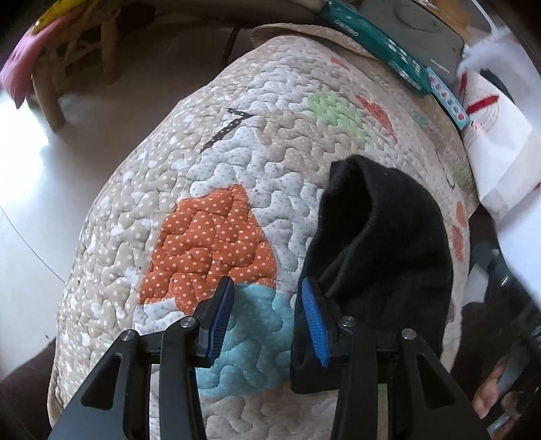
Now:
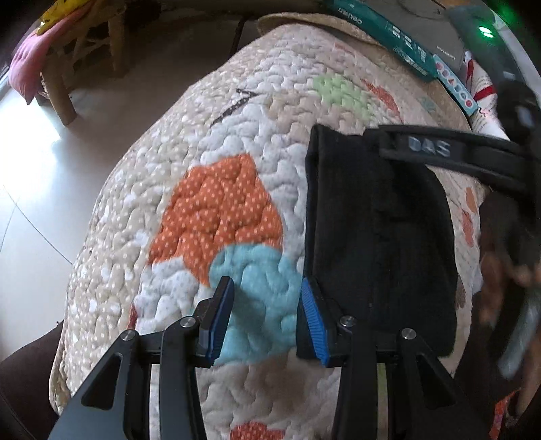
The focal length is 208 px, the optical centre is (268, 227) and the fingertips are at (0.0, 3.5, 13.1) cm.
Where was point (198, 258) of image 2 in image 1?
[191, 300]
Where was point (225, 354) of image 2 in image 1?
[222, 389]
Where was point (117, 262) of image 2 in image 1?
[107, 299]
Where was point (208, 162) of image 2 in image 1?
[198, 195]
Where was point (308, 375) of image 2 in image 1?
[302, 404]
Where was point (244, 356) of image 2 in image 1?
[240, 391]
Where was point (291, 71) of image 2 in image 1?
[286, 89]
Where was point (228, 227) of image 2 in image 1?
[220, 267]
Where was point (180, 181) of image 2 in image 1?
[169, 216]
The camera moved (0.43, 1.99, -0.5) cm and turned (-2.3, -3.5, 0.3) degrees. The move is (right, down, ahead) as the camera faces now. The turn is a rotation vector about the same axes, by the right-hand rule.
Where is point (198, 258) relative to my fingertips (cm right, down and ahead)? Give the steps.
Match in image 1: (191, 300)
Lens distortion: too large to triangulate
Depth ≈ 12.3 cm
Right of the camera ≈ -4.3 cm
Down from the camera ≈ 1.9 cm
From the fingertips = (right, down, depth) − fingertips = (-4.3, 1.9, 12.3) − (0.0, 3.5, 13.1) = (-4.3, -1.6, -0.8) cm
Would closing now pinch that exact spot? maybe
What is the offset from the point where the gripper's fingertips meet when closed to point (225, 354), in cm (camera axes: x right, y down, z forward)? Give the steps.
Match in image 1: (222, 389)
Lens distortion: too large to triangulate
Depth ≈ 11.1 cm
Right of the camera ≈ -2.7 cm
Down from the camera ≈ 8.0 cm
From the fingertips = (right, down, depth) − fingertips = (-2.7, 8.0, 11.1) − (0.0, 3.5, 13.1) = (-2.7, 4.5, -2.0) cm
Would closing now pinch that exact spot? no
